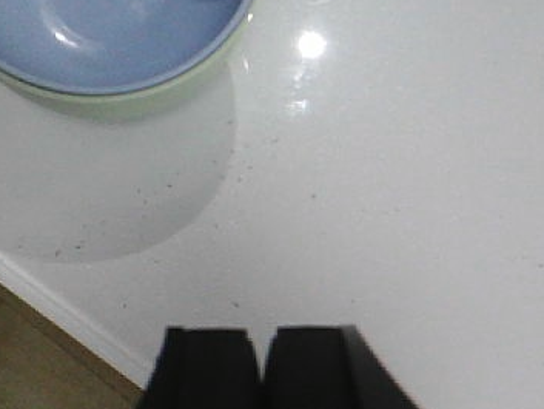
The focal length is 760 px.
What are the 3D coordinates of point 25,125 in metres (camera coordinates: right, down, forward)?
(-0.115, -0.037, 0.350)

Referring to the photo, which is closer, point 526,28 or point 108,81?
point 108,81

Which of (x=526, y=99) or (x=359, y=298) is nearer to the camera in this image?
(x=359, y=298)

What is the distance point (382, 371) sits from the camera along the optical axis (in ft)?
0.335

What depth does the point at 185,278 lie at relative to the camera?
0.330m

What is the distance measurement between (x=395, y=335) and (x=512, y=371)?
0.166 feet

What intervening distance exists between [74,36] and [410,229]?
0.179 m

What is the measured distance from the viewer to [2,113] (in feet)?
1.152

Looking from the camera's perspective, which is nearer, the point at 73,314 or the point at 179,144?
the point at 73,314

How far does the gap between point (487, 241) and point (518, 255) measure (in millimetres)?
15

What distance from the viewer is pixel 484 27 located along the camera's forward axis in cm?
38.9

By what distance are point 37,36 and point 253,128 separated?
0.351ft

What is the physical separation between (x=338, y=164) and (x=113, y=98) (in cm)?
11.5

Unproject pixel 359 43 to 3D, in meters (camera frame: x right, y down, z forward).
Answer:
(0.044, -0.080, 0.380)

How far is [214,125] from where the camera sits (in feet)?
1.172

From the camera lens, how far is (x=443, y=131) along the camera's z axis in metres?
0.366

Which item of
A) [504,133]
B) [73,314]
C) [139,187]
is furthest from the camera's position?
[504,133]

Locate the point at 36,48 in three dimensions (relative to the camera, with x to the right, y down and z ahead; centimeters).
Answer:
(-10.5, -6.9, 33.4)

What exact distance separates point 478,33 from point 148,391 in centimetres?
33.3

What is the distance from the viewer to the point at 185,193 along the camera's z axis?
34.4cm

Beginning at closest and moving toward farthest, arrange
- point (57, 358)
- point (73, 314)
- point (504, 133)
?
point (73, 314) < point (504, 133) < point (57, 358)

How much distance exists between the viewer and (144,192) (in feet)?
1.123

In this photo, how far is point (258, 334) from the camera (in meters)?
0.325
